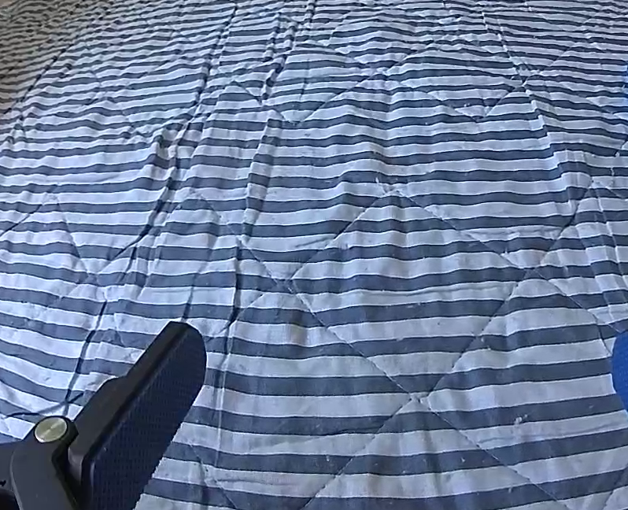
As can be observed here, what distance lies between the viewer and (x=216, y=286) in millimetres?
286

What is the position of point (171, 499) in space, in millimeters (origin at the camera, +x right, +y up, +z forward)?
(-73, -117, 210)

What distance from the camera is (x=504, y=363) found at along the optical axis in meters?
0.229

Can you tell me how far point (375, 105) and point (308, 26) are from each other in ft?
0.553

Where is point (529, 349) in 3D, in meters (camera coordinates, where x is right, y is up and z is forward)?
(0.107, -0.050, 0.231)

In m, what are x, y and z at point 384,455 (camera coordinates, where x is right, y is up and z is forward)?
(0.029, -0.093, 0.213)

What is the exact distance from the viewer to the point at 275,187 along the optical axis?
0.328 metres

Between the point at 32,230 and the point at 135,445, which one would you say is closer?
the point at 135,445

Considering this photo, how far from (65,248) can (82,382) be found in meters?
0.109

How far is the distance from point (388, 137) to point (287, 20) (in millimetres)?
231

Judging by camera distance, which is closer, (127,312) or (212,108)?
(127,312)

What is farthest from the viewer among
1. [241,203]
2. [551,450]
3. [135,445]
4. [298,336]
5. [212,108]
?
[212,108]

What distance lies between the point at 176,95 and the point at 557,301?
0.357 metres

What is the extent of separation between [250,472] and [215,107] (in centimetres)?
29.6

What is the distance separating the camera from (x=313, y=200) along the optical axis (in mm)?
316

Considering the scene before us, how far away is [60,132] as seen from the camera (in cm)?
41.9

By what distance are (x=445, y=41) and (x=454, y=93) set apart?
0.091 metres

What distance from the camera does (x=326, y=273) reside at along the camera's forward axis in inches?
11.03

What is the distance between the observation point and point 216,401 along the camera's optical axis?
24.1 centimetres

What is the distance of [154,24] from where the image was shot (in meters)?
0.543

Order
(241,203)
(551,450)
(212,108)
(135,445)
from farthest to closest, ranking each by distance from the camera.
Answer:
(212,108), (241,203), (551,450), (135,445)

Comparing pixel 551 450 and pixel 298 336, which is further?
pixel 298 336

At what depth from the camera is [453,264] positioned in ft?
0.886
